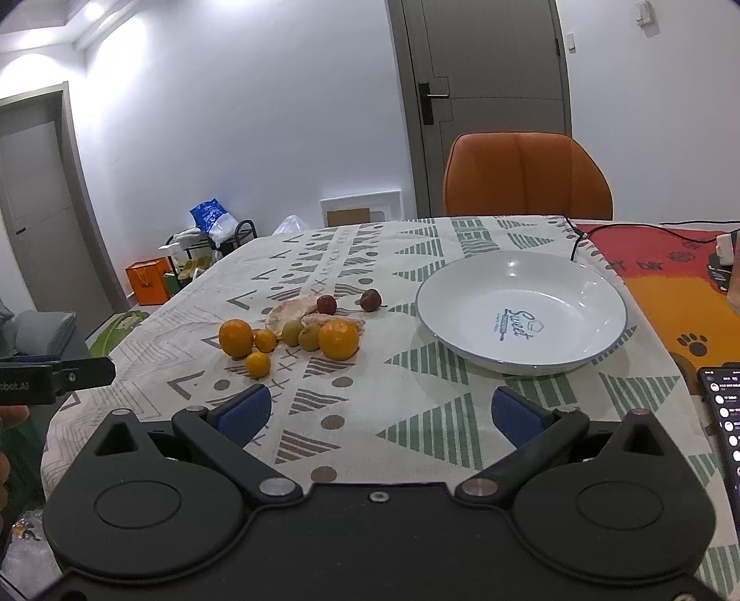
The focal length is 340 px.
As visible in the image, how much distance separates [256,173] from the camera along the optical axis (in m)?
1.88

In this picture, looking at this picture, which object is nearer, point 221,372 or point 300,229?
point 221,372

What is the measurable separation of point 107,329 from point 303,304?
2.66 meters

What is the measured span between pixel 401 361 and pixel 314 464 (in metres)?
0.13

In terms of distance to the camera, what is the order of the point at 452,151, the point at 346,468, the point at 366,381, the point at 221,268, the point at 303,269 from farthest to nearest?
the point at 452,151 → the point at 221,268 → the point at 303,269 → the point at 366,381 → the point at 346,468

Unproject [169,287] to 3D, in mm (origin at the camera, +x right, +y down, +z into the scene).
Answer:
(-1509, -126, 2158)

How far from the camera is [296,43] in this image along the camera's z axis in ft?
4.74

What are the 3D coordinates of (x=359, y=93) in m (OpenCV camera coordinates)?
(-0.108, -1.114, 1.572)

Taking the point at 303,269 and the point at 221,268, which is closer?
the point at 303,269

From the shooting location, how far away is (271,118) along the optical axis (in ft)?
5.55

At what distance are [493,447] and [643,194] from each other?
1249mm

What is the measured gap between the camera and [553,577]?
3.3 centimetres

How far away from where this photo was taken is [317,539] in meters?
0.04

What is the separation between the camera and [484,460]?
20.9 cm

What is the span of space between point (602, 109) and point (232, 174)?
204.2 centimetres

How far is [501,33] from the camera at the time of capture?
4.200 ft

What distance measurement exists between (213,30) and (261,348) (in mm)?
2185

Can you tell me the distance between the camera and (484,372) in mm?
283

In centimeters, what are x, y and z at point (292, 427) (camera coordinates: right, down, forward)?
(-7.0, 9.8, 25.8)

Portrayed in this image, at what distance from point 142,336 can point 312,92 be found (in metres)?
1.68

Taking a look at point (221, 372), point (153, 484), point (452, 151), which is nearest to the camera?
point (153, 484)

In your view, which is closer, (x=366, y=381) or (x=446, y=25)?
(x=366, y=381)

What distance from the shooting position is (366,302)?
393 millimetres
